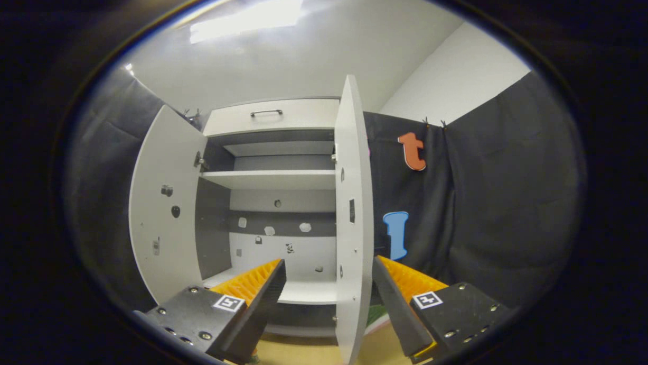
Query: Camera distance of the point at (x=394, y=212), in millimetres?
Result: ~796mm.
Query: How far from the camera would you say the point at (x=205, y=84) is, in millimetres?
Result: ~1453mm.
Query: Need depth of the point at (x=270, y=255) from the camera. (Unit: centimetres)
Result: ~64.9cm.
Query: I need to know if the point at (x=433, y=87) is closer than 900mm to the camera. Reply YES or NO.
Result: NO.
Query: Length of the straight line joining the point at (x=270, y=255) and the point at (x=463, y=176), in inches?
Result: ~45.5in.
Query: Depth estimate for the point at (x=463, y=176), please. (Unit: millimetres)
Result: ~771mm.
